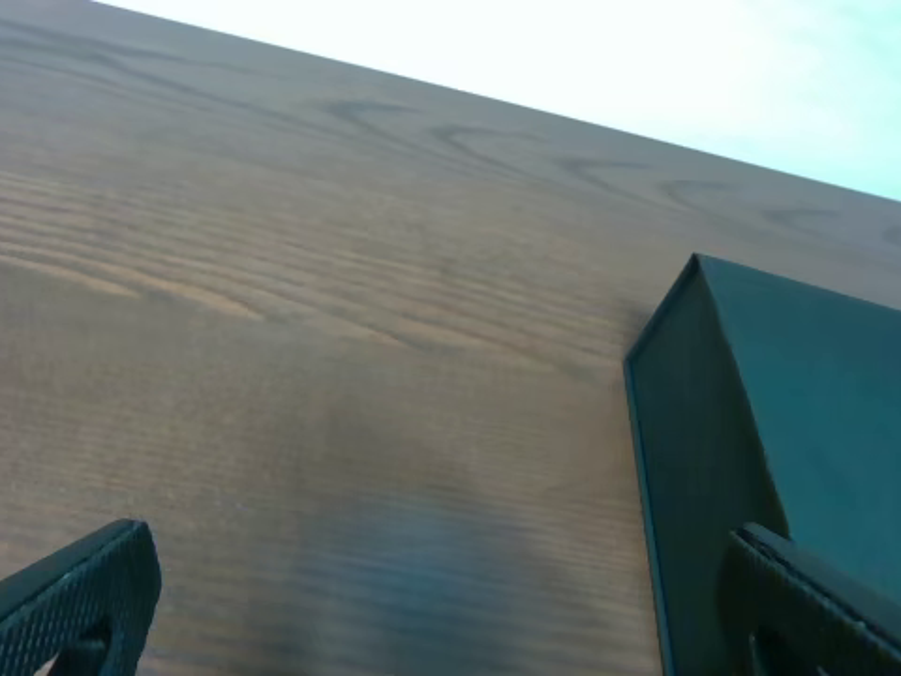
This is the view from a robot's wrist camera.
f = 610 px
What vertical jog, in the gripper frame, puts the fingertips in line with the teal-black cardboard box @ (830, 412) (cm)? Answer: 5.6 centimeters down
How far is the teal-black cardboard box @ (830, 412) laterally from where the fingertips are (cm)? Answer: 15.4 centimeters right
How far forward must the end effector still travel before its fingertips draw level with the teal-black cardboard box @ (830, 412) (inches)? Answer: ~5.0 inches
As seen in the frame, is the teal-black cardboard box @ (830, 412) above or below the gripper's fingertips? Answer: above
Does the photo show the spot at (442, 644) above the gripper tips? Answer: no
